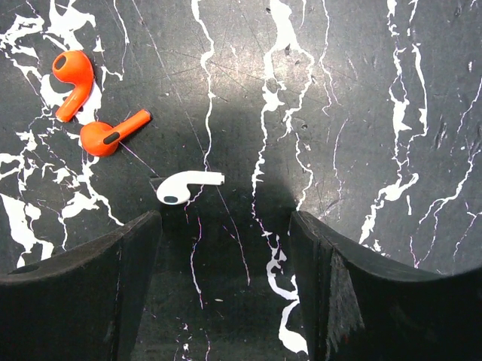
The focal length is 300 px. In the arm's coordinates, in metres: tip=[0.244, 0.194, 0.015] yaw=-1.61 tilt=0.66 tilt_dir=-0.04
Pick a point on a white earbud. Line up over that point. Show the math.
White earbud: at (173, 192)
Where the gripper would land: (225, 213)
Gap right in the picture: about -0.026 m
Gap up in the picture: about 0.012 m
Picture right, in the arm's axes = (cos(yaw), sin(yaw)) = (cos(-1.61), sin(-1.61)) = (-0.039, -0.999)
Picture up, in the arm's axes = (-sin(yaw), cos(yaw)) = (0.999, -0.039)
Move = gap right * picture right + gap up * picture up = -0.026 * (-0.039, -0.999) + 0.012 * (0.999, -0.039) = (0.013, 0.026) m
New position = tip + move = (0.244, 0.194) + (0.013, 0.026) = (0.257, 0.220) m
Length of the move = sqrt(0.013^2 + 0.026^2) = 0.029 m
Lined up before the move (within 0.02 m)? 0.029 >= 0.02, so no
